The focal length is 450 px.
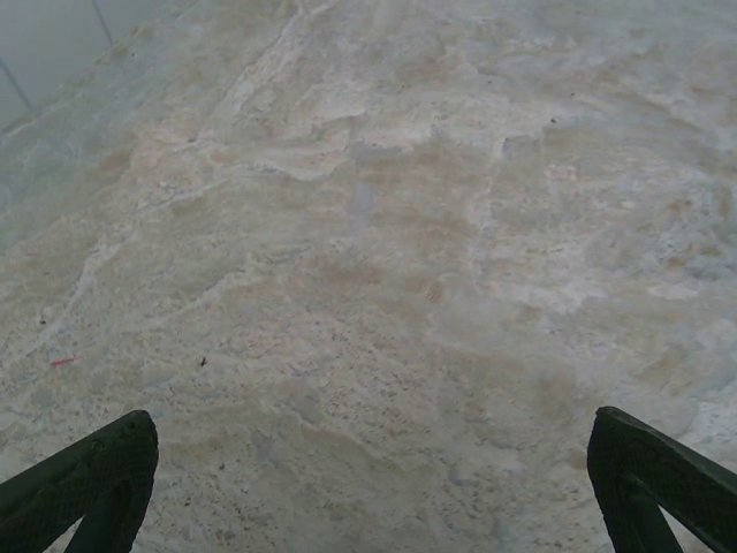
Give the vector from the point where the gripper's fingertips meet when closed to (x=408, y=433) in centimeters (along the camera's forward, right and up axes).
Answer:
(3.8, 1.1, -1.3)

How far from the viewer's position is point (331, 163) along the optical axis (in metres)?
0.20

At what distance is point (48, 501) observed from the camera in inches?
2.56

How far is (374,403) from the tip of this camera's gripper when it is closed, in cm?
4.4

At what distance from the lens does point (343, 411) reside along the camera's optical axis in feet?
0.45

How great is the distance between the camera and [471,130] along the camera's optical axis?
21.8 cm

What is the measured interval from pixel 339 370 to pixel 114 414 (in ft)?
0.23

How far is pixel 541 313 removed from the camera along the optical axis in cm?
15.8

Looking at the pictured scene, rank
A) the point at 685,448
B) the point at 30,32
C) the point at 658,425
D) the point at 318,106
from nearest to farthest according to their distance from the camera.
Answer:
1. the point at 685,448
2. the point at 658,425
3. the point at 318,106
4. the point at 30,32

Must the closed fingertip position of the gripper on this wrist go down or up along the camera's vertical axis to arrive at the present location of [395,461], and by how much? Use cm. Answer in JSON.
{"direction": "down", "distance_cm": 1.9}

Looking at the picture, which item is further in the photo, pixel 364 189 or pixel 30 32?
pixel 30 32

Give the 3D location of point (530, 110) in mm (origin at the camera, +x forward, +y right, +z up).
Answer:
(229, 83, 86)

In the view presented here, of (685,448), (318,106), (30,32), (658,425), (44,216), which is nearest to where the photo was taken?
(685,448)

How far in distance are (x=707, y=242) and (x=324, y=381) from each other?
0.16 metres

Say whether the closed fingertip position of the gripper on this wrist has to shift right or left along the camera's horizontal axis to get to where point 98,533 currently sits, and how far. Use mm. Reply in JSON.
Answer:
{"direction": "left", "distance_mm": 50}

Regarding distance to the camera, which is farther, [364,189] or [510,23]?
[510,23]

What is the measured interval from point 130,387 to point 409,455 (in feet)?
0.29

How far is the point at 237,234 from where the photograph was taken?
0.583 ft

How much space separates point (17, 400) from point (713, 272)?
0.804ft

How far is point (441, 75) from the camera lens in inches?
9.68

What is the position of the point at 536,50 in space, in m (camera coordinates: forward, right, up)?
(0.264, 0.100, 0.135)

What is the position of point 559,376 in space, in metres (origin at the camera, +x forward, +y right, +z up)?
(0.145, 0.062, -0.031)

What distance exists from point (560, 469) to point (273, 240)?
0.409 ft

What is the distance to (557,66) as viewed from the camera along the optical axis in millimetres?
254

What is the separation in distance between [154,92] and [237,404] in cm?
18.0

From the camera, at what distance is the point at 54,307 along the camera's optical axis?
15.7 centimetres

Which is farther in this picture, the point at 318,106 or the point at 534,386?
the point at 318,106
